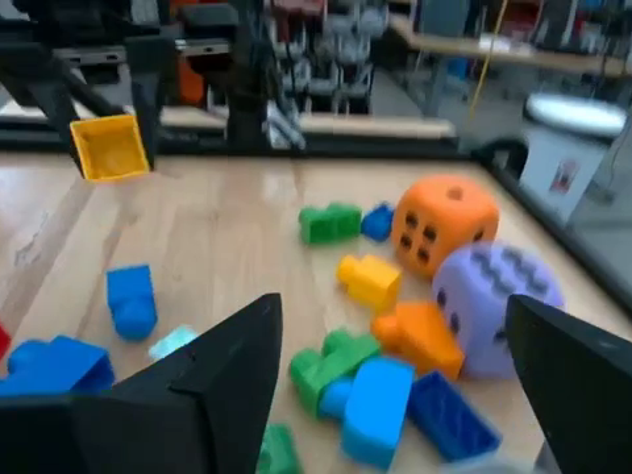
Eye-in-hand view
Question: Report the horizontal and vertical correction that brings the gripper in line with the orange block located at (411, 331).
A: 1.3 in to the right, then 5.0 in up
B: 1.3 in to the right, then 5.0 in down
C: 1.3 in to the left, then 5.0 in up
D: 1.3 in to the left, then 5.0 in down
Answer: B: 1.3 in to the right, then 5.0 in down

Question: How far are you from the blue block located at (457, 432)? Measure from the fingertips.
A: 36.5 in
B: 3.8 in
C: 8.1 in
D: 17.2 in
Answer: C: 8.1 in

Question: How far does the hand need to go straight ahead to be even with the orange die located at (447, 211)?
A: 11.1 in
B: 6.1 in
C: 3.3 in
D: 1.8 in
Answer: A: 11.1 in

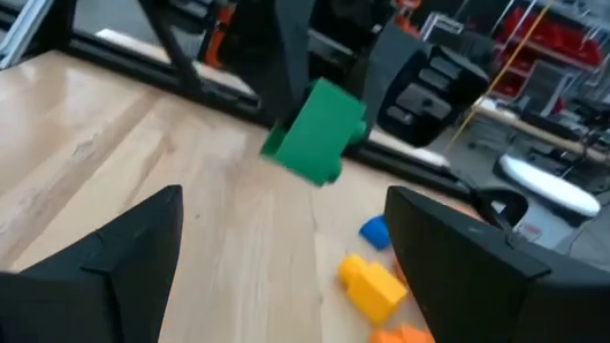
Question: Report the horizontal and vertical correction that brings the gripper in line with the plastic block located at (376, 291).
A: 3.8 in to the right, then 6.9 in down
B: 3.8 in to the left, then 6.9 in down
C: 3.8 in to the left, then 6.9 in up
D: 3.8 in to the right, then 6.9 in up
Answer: A: 3.8 in to the right, then 6.9 in down

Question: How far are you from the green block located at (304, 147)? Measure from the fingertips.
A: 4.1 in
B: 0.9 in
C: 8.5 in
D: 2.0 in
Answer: B: 0.9 in

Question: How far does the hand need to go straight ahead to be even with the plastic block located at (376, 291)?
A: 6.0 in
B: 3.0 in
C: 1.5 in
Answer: A: 6.0 in

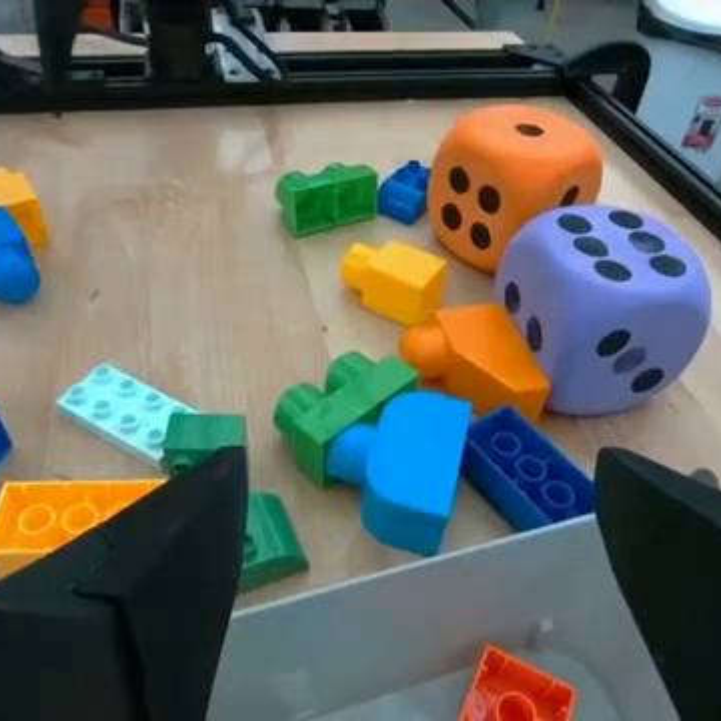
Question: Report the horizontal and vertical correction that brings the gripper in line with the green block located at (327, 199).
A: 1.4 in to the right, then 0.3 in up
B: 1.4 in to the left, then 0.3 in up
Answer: B: 1.4 in to the left, then 0.3 in up

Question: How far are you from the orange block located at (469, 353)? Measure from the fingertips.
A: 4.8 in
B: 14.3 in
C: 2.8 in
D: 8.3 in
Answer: D: 8.3 in

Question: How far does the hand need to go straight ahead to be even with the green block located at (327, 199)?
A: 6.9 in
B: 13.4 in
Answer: B: 13.4 in

